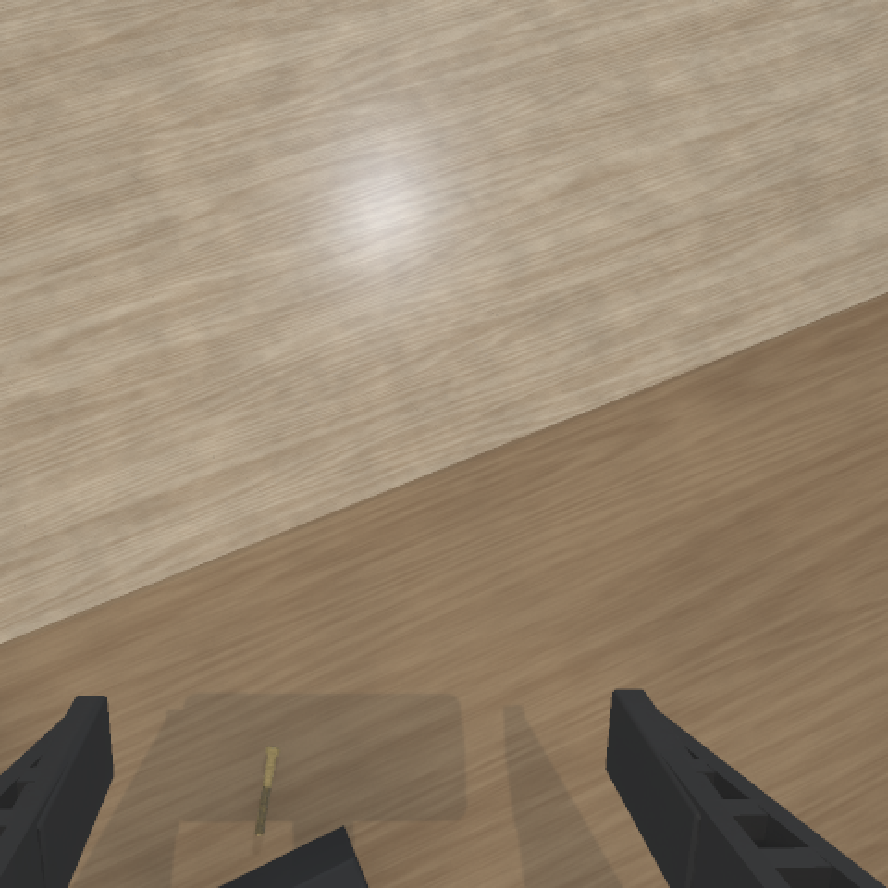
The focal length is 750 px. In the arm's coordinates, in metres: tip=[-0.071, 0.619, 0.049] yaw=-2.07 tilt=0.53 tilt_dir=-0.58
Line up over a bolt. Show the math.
Bolt: at (267, 787)
Going straight down, the gripper lands at: (331, 703)
Offset right in the picture ≈ -0.020 m
Offset up in the picture ≈ -0.024 m
Picture right, in the arm's axes = (cos(yaw), sin(yaw)) = (cos(-2.07), sin(-2.07)) = (-0.479, -0.878)
Picture up, in the arm's axes = (-sin(yaw), cos(yaw)) = (0.878, -0.479)
Move = offset right × picture right + offset up × picture up = -0.020 × (-0.479, -0.878) + (-0.024) × (0.878, -0.479) = (-0.011, 0.029) m
Target = tip + move = (-0.071, 0.619) + (-0.011, 0.029) = (-0.082, 0.648) m
Length of the move = √((-0.011)² + 0.029²) = 0.031 m
Lined up before moving (within 0.02 m)? 0.031 ≥ 0.02, so no
